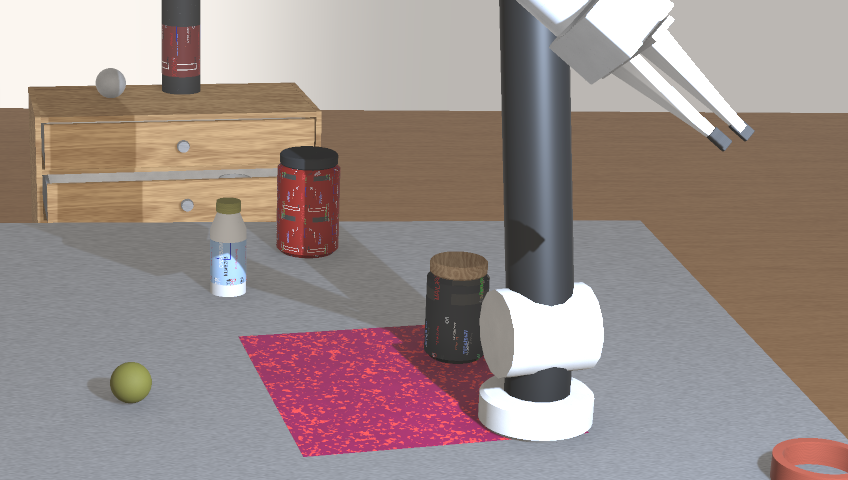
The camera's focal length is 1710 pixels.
> How much more distant than the ball @ (130, 382) is the bottle @ (228, 249)?
0.34 meters farther.
> Quick one: depth of the jar @ (455, 306)?
I'd estimate 1.89 meters.
> What's the distance to point (277, 151) from the camera position?
Depth: 3.75 meters.
